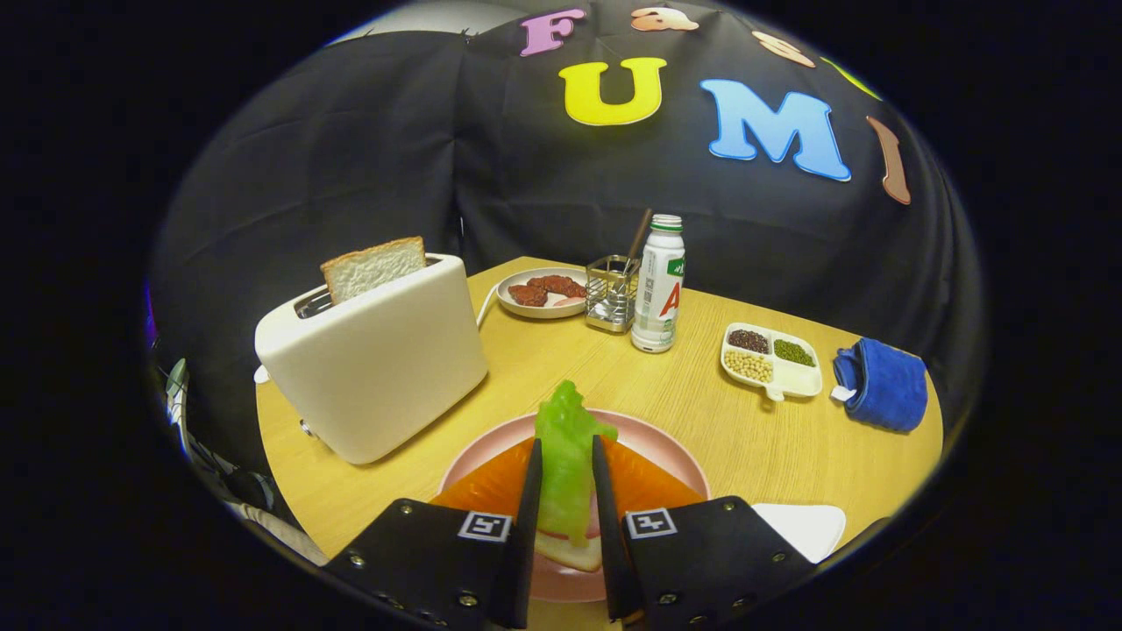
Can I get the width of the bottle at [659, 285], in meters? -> Approx. 0.055 meters.
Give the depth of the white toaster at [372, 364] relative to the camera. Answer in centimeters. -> Approx. 20.4 centimeters.
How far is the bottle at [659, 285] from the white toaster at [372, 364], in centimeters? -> Approx. 32.6 centimeters.
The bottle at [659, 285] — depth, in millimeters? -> Approx. 340 millimeters.
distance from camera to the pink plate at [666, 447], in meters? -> Approx. 0.225 meters.
